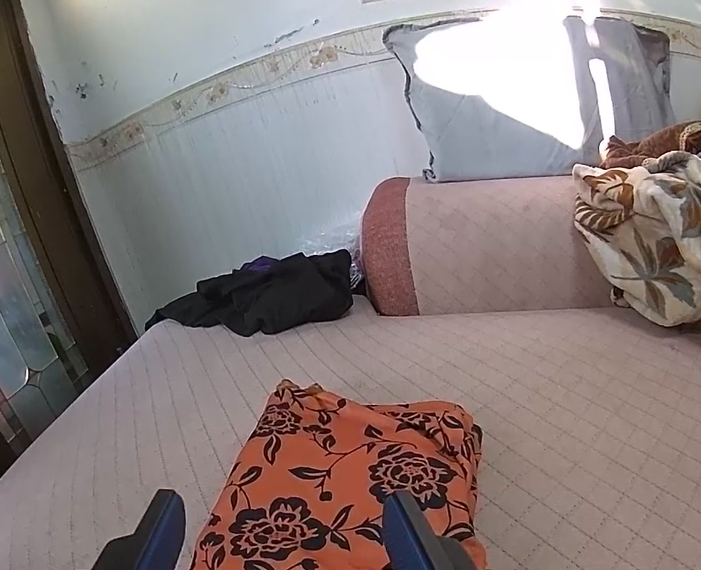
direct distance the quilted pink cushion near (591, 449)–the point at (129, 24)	1410 mm
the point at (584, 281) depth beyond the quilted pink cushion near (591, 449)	303 mm
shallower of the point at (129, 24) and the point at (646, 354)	The point at (646, 354)
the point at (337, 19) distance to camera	901 mm
